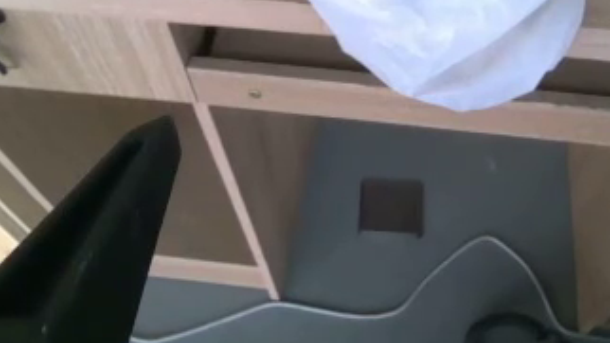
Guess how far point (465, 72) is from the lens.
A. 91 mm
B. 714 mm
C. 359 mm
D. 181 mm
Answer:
C
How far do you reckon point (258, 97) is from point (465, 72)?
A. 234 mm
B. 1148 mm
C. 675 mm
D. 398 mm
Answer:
A
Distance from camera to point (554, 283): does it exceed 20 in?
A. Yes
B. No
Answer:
A
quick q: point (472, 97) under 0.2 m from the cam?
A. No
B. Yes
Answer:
A
